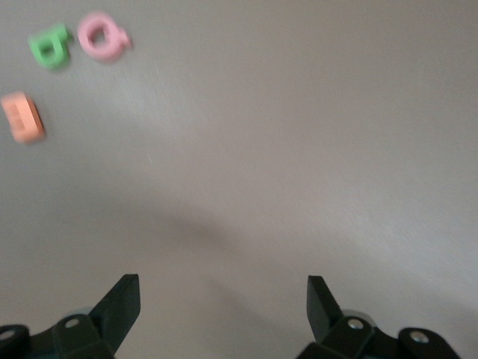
open gripper how much for the pink letter at column 107, row 50?
4.3 cm wide.

open gripper how much for the small green foam letter at column 48, row 48?
2.8 cm wide.

Can you tell how far the pink letter at column 107, row 50 is from the camera?
23.0 cm from the camera.

How far is the small green foam letter at column 48, row 48 from where the picture was taken?
Close to 23.4 cm.

